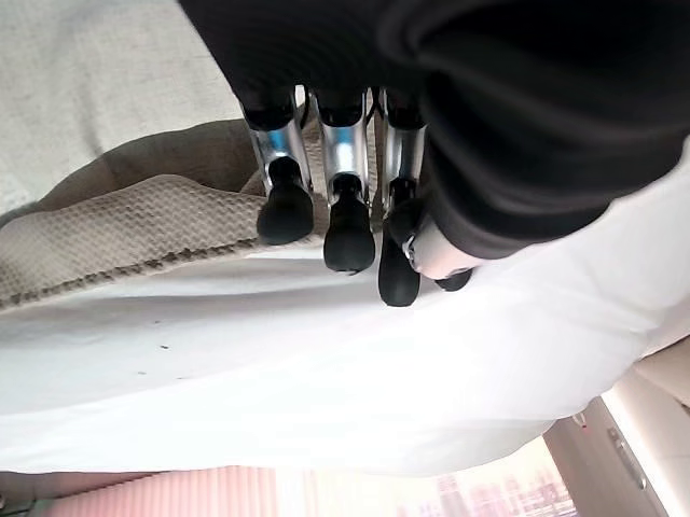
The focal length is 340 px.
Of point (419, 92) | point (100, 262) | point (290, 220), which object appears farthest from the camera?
point (100, 262)

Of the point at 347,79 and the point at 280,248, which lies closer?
the point at 347,79

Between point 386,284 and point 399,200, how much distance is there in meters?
0.03

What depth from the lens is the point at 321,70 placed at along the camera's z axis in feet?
0.20

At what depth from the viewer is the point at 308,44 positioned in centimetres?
5.7

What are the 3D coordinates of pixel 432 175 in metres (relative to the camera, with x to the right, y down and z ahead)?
(0.016, -0.020, 0.066)

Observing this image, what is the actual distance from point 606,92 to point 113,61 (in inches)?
6.23

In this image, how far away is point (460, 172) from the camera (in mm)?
61

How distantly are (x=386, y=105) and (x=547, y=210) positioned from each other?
71 mm

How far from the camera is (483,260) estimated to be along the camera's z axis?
8.5cm

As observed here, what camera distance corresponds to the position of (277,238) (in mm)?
109

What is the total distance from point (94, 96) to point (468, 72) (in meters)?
0.15

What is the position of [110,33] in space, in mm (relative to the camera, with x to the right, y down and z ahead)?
(-87, -88, 120)

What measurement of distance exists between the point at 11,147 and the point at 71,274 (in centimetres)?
5.5

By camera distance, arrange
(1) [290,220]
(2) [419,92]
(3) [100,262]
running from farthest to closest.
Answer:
(3) [100,262], (1) [290,220], (2) [419,92]

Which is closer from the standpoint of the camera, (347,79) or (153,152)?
(347,79)

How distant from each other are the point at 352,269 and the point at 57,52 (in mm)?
131

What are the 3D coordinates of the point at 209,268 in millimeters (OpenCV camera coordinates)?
(-75, -5, 176)

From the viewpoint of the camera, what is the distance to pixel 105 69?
0.13 metres

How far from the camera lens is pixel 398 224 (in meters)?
0.11

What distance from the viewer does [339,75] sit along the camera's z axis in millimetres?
62

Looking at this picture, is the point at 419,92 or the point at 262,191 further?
the point at 262,191

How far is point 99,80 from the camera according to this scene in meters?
0.13
